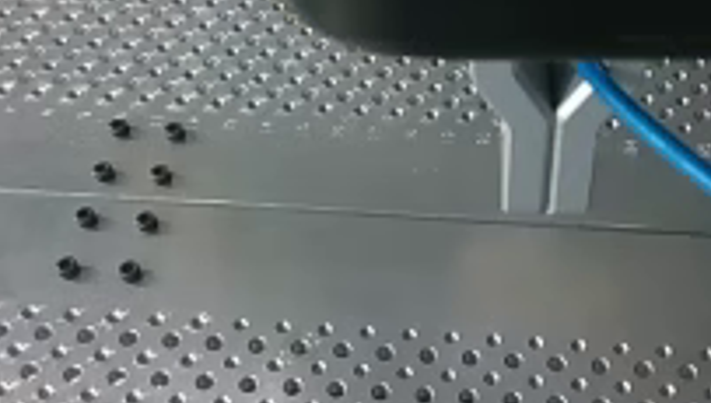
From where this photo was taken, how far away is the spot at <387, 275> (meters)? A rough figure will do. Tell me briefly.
The camera sees the spot at <387, 275> at a depth of 0.52 m.

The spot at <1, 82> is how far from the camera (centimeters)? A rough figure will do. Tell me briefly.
Looking through the camera, the spot at <1, 82> is about 62 cm away.

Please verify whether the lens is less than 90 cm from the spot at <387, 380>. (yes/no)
Yes.

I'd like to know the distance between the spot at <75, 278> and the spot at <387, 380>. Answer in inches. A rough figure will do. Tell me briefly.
The estimated distance from the spot at <387, 380> to the spot at <75, 278> is 6 in.

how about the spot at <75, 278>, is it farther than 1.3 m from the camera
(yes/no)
No.

